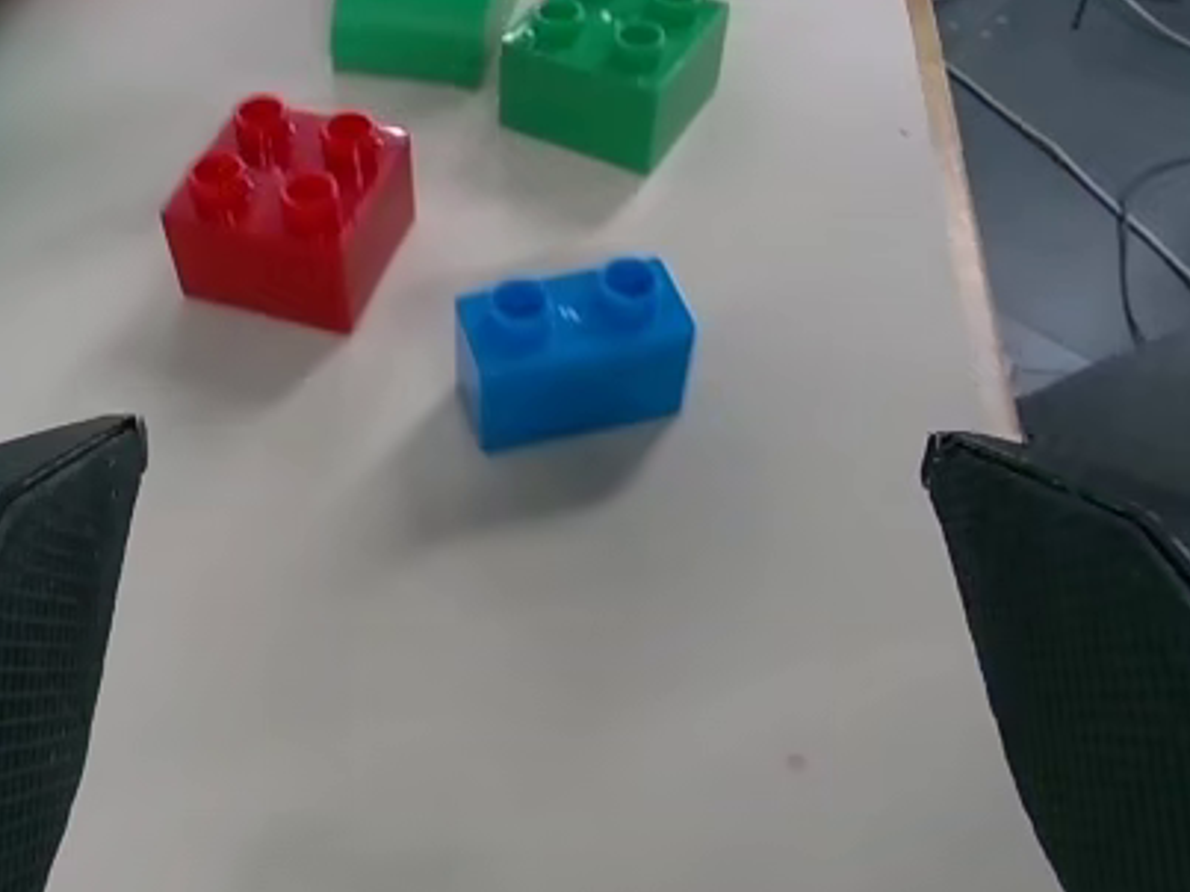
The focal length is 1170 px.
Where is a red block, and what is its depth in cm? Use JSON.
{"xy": [287, 223], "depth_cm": 18.4}
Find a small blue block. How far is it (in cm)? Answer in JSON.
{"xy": [568, 355], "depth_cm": 16.6}
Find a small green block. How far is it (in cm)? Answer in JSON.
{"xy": [609, 69], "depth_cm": 21.2}
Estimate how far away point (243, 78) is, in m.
0.24
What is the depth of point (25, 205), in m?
0.22
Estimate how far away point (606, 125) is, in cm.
21.7
